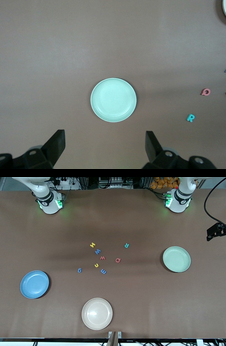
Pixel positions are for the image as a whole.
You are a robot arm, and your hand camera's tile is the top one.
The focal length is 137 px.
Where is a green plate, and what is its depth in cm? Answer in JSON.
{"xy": [113, 100], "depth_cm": 61.5}
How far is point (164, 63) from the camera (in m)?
0.593
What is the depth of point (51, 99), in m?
0.618
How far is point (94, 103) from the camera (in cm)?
60.9
